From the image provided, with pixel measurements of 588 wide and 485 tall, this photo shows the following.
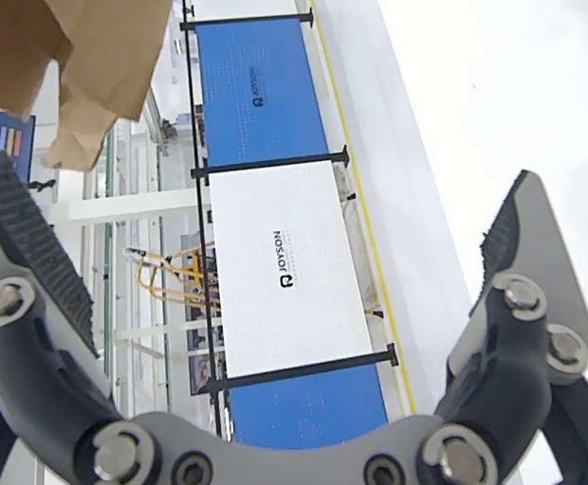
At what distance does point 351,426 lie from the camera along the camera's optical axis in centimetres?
290.8

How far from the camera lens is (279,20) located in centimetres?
364.1

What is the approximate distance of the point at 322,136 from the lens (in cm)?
338.4

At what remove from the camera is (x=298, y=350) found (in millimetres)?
2996

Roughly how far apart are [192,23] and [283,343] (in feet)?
8.647

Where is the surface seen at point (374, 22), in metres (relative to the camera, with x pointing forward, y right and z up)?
(2.415, 0.460, 1.239)

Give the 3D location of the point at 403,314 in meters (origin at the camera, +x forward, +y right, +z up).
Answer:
(2.694, 0.622, -0.399)

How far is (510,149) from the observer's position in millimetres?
429

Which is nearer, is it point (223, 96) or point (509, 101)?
point (509, 101)

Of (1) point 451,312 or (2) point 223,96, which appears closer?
(1) point 451,312

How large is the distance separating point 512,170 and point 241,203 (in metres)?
2.817

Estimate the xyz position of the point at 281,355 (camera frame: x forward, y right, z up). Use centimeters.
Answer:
(297.4, -8.0, -69.2)

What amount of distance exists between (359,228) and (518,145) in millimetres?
2886

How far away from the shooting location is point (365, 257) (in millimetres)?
3244

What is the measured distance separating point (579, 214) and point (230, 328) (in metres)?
2.758

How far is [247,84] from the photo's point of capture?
135.46 inches

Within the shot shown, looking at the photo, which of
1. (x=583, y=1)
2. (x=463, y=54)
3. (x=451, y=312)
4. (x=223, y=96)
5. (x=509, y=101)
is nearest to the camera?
(x=583, y=1)

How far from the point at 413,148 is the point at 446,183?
172.2 cm

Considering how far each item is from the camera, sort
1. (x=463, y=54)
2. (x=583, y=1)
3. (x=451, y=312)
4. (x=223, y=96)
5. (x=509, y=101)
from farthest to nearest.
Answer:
(x=223, y=96) → (x=451, y=312) → (x=463, y=54) → (x=509, y=101) → (x=583, y=1)

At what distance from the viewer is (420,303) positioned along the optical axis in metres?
2.427

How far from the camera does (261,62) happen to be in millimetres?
3506

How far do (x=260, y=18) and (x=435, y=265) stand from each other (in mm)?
2659
